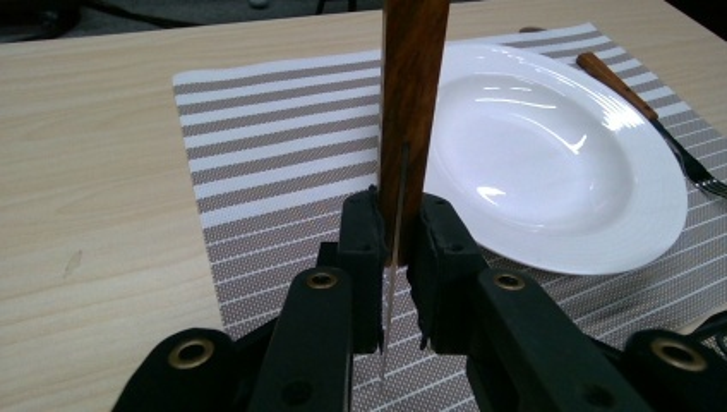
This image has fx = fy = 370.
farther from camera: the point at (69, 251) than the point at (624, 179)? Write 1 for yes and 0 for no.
0
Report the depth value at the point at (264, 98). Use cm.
Along the camera's viewing axis, the point at (264, 98) is 29.7 cm out.
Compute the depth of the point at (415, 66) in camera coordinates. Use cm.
From where the picture was taken, the point at (415, 66) is about 7.3 cm away.
